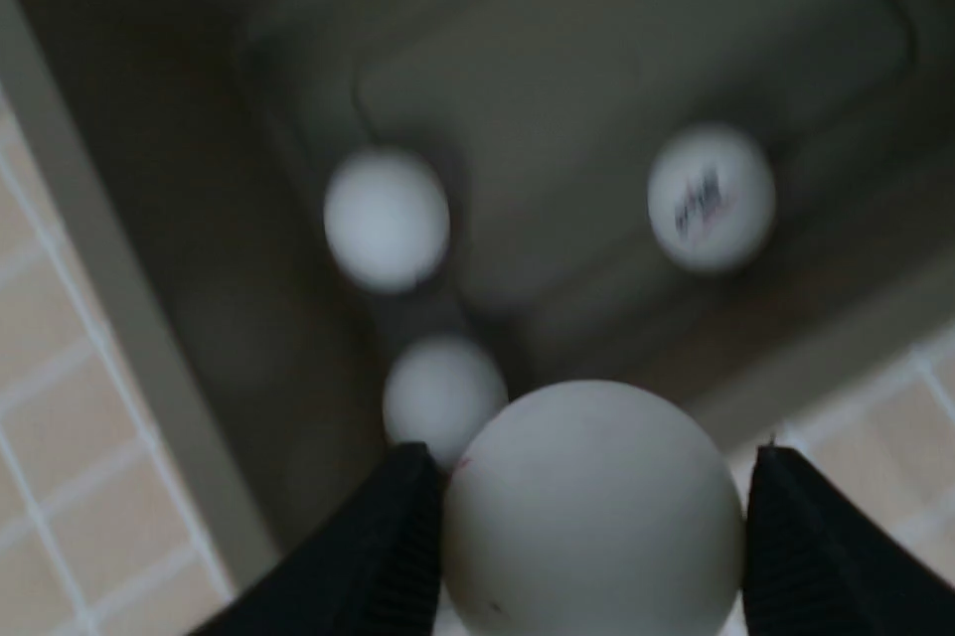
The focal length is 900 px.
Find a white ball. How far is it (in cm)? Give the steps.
Pixel: (591, 503)
Opposite edges: (444, 508), (739, 508)
Size in pixels = 739 - 444 = 295 px
Real size ≈ 3.6 cm
Depth = focal length · real size / size in pixels = 900 · 3.6 / 295 = 11.0 cm
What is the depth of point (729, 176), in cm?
26.9
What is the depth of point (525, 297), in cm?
30.1
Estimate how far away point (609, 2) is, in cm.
30.6
